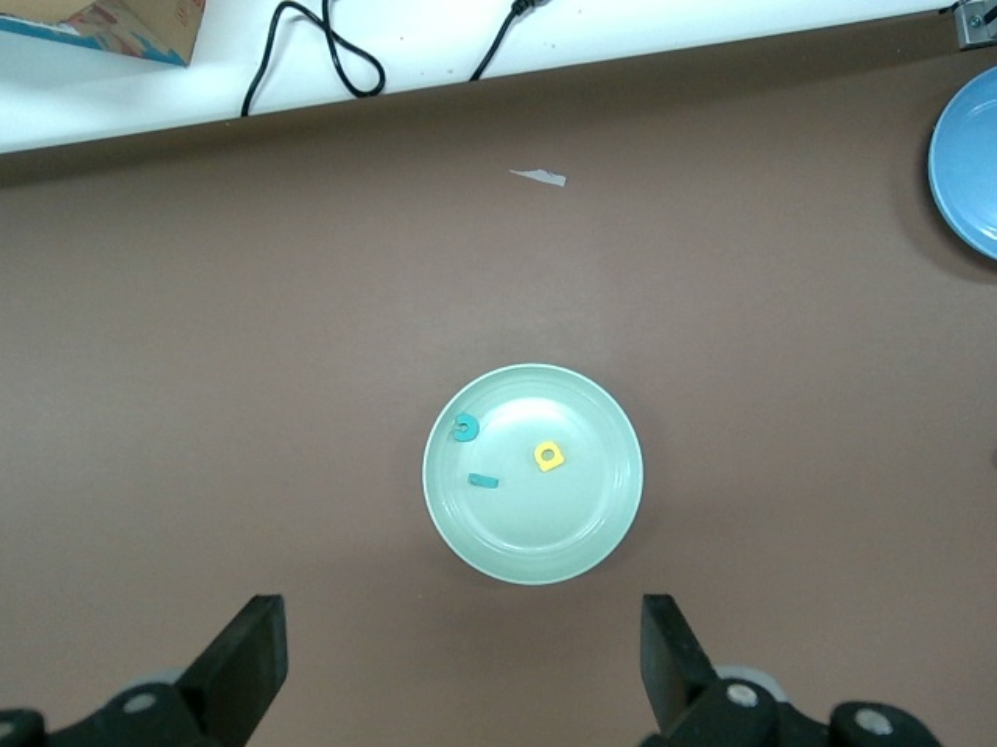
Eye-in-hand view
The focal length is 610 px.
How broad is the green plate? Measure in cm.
19.6 cm.

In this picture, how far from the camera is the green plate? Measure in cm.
55.8 cm.

